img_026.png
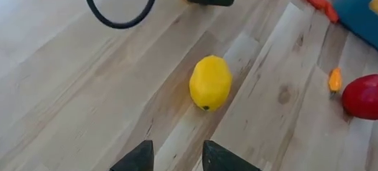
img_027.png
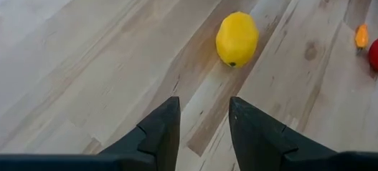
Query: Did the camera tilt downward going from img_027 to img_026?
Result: No
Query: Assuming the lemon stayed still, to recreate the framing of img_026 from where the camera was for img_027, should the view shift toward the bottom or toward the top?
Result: Toward the top
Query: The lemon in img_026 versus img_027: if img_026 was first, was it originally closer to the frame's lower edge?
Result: Yes
